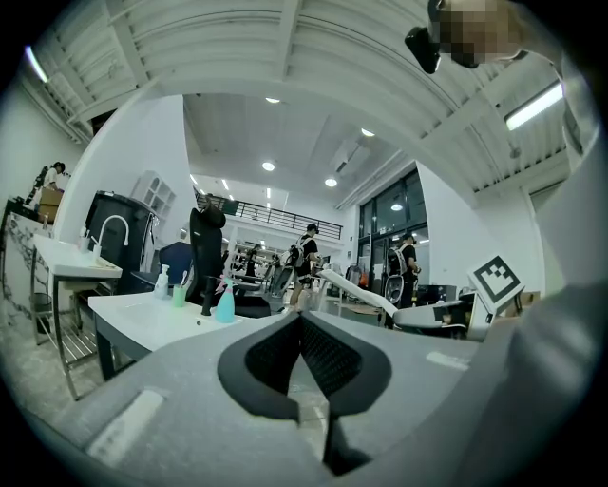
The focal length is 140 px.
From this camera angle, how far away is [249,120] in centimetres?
392.7

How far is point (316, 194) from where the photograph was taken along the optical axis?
699.1 cm

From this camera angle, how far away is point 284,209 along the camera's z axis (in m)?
6.598

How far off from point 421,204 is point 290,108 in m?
4.954

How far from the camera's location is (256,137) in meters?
4.580

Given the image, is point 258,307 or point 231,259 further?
point 231,259

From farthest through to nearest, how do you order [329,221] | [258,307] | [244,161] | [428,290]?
[329,221], [244,161], [428,290], [258,307]

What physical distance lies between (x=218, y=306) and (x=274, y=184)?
22.582 feet

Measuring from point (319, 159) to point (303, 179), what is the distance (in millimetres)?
1305

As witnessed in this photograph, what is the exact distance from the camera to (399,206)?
13.870 ft

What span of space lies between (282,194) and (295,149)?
2.215 meters

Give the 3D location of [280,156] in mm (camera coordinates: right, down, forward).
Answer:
(-819, -3467, 5321)

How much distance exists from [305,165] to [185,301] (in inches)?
243.03

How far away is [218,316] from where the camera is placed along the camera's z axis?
1.694 ft

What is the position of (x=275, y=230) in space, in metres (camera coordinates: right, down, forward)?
(-1.057, -0.460, 6.015)

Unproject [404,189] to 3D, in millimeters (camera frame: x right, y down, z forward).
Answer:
(3467, -1738, 4058)

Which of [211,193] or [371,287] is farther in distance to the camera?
[211,193]

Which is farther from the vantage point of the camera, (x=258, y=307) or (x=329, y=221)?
(x=329, y=221)

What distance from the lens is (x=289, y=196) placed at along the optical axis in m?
6.712

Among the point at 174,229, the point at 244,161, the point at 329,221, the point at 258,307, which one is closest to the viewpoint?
the point at 258,307

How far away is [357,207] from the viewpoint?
20.302 ft

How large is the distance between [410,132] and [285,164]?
5.256 meters

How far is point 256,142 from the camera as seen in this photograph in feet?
15.621
